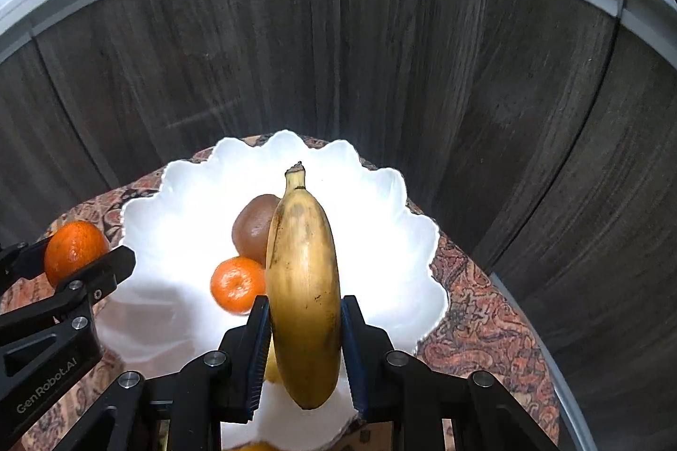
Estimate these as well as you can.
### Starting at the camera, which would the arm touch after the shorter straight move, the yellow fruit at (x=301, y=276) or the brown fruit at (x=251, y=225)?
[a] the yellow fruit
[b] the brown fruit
a

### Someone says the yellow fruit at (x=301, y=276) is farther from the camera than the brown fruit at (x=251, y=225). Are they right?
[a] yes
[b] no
b

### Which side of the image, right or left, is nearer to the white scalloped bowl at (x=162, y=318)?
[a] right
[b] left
b

